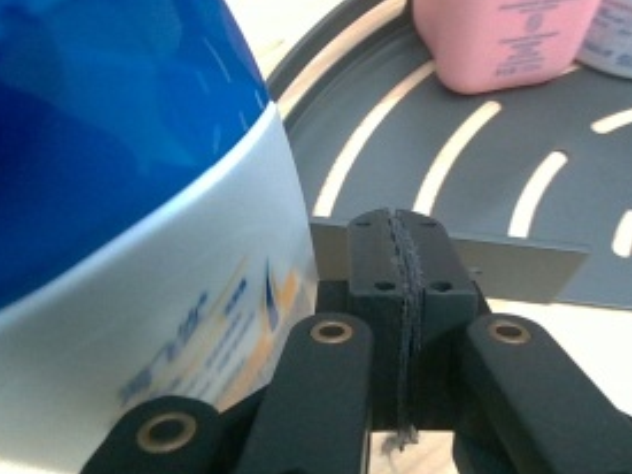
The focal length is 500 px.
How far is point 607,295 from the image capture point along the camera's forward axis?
0.181 m

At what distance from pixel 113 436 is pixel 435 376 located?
0.168ft

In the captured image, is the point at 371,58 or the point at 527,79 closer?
the point at 527,79

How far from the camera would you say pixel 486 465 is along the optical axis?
0.231 feet

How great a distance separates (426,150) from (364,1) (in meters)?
0.076

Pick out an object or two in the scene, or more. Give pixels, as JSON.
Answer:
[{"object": "blue-and-white container", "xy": [65, 192]}]

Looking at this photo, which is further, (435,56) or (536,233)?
(435,56)

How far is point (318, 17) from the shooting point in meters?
0.283

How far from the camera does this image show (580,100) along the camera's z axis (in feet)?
0.762

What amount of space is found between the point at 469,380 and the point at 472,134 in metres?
0.176

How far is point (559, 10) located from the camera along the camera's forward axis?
0.649 feet

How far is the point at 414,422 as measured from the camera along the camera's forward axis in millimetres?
87

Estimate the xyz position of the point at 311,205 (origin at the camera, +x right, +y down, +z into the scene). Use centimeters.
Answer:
(-0.2, -1.3, 21.4)

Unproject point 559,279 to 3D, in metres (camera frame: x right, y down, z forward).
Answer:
(0.084, 0.015, 0.166)

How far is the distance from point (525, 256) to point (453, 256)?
0.075 metres

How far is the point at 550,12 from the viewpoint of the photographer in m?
0.198

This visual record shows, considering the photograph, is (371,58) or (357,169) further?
(371,58)

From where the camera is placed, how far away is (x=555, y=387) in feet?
0.199
